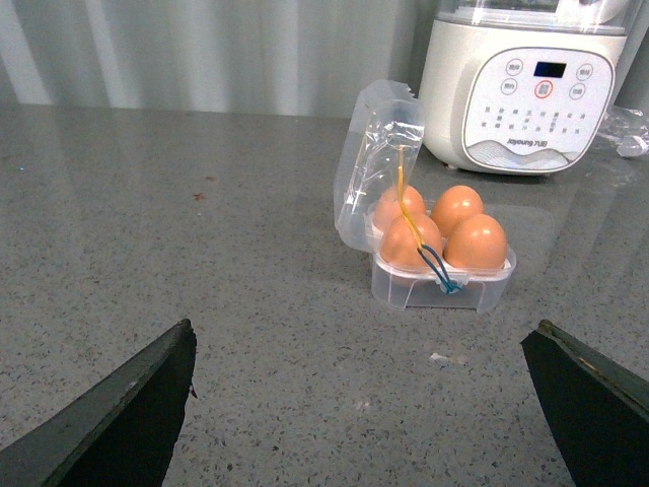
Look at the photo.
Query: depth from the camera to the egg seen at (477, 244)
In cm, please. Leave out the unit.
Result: 26.6
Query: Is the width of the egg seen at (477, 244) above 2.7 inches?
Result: no
